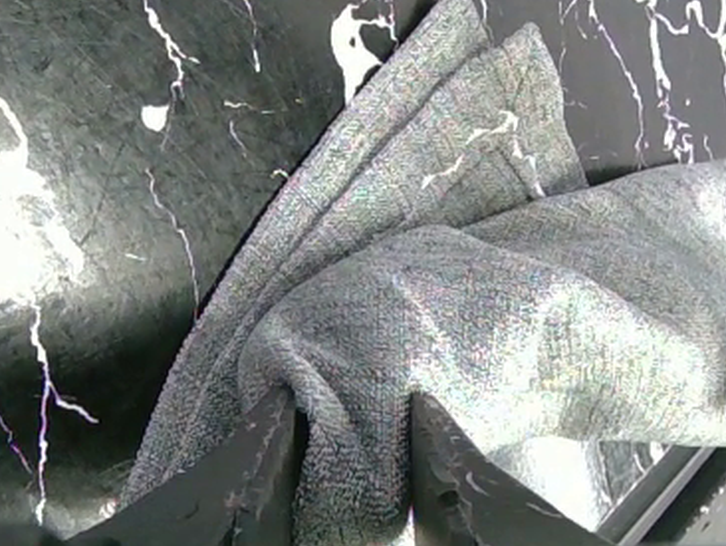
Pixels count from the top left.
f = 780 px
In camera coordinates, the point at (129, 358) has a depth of 165 mm.
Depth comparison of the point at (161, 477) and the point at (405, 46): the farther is the point at (405, 46).
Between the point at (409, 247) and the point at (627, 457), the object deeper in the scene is the point at (627, 457).
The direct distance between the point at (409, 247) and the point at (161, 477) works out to 76 mm.
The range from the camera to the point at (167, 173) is 167 mm.
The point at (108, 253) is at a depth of 160 mm.
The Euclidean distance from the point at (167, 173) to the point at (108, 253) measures 21 mm.
